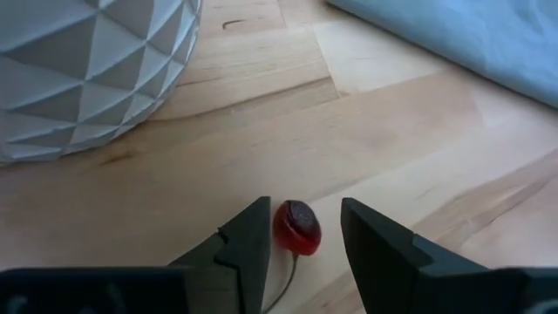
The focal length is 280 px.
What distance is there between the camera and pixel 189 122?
0.400ft

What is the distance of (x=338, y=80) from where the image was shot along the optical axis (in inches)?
5.94

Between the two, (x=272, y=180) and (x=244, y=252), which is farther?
(x=272, y=180)

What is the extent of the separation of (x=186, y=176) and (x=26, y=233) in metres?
0.06

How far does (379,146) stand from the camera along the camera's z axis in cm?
15.2

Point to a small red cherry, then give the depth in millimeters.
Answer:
(296, 228), 103 millimeters

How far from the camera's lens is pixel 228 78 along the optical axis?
0.431ft

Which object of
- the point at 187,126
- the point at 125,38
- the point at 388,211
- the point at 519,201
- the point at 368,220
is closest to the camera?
the point at 125,38

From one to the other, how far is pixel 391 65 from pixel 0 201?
0.620ft

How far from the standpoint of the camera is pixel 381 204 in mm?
145

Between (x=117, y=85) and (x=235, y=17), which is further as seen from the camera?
(x=235, y=17)

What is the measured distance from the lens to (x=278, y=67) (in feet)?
0.46

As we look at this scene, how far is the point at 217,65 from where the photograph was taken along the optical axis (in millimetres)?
131

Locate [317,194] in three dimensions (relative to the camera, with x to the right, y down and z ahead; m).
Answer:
(0.017, 0.017, 0.135)

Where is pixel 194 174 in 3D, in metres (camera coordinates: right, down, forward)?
(-0.036, 0.006, 0.119)

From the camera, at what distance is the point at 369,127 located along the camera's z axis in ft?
0.50

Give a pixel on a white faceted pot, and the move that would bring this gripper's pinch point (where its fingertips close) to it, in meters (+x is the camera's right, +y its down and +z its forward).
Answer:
[96,71], offset (-0.052, -0.039, -0.047)

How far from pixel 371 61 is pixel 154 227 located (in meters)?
0.14
